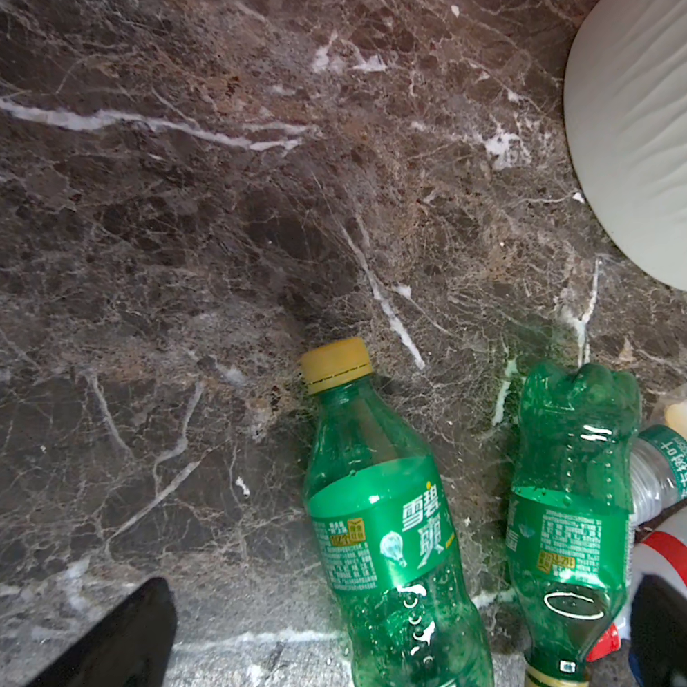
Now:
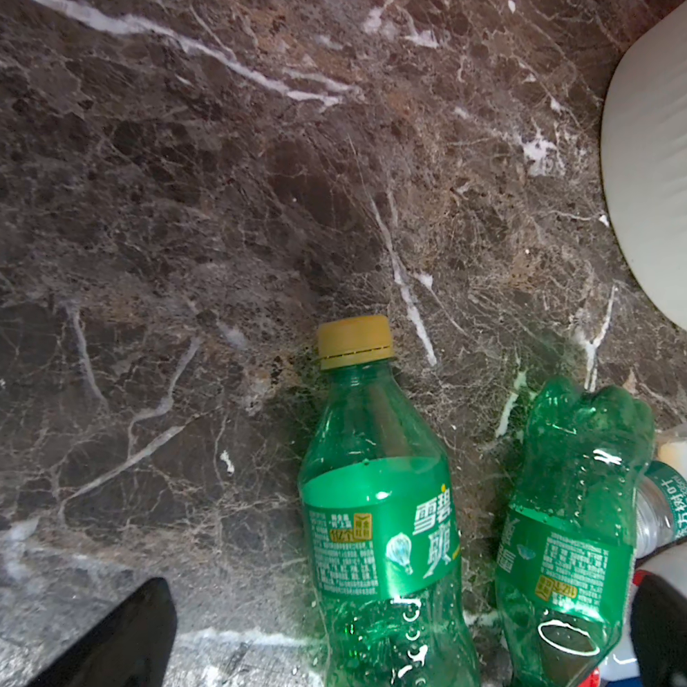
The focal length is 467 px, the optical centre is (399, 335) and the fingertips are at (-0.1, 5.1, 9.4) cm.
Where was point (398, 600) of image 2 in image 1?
[400, 590]
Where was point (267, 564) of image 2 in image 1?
[290, 571]
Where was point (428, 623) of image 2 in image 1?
[433, 607]
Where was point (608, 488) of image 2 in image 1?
[596, 461]
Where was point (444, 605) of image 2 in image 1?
[447, 589]
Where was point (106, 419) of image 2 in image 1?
[133, 465]
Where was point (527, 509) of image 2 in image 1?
[526, 490]
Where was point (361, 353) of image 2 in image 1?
[340, 375]
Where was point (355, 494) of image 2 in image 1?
[352, 501]
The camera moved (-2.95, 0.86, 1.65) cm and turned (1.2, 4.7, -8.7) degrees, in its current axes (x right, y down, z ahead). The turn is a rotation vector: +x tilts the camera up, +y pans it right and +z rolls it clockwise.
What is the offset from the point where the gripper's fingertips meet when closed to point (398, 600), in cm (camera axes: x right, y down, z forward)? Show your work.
Match in image 1: (400, 590)
Lens distortion: small
Corrected for the turn = (400, 590) rotated by (-1.2, -4.7, 8.7) degrees = (321, 599)
Disparity in x = 321 − 398 = -77 px
Pixels from centre = 321 − 399 = -78 px
Depth = (focal length × move right − pixels from centre × move ahead) / disparity = (467 × (-2.95) − (-78) × 1.65) / (-77) = (-1377.65 − (-128.7)) / (-77) = -1248.95 / (-77) = 16.2 cm
Right of the camera ≈ 0.0 cm
Down from the camera ≈ 8.6 cm
From the fingertips = (right, down, depth) − fingertips = (0.0, 8.6, 16.2) − (-0.1, 5.1, 9.4) = (0.1, 3.5, 6.8) cm
Is that point where the fingertips would close? no
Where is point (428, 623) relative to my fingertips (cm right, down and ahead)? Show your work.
Match in image 1: (433, 607)
Lens distortion: small
Corrected for the turn = (433, 607) rotated by (-1.2, -4.7, 8.7) degrees = (352, 620)
Disparity in x = 352 − 428 = -76 px
Pixels from centre = 352 − 399 = -47 px
Depth = (focal length × move right − pixels from centre × move ahead) / disparity = (467 × (-2.95) − (-47) × 1.65) / (-76) = (-1377.65 − (-77.55)) / (-76) = -1300.1 / (-76) = 17.1 cm
Right of the camera ≈ 1.1 cm
Down from the camera ≈ 9.9 cm
From the fingertips = (right, down, depth) − fingertips = (1.1, 9.9, 17.1) − (-0.1, 5.1, 9.4) = (1.2, 4.8, 7.7) cm
Is that point where the fingertips would close? no
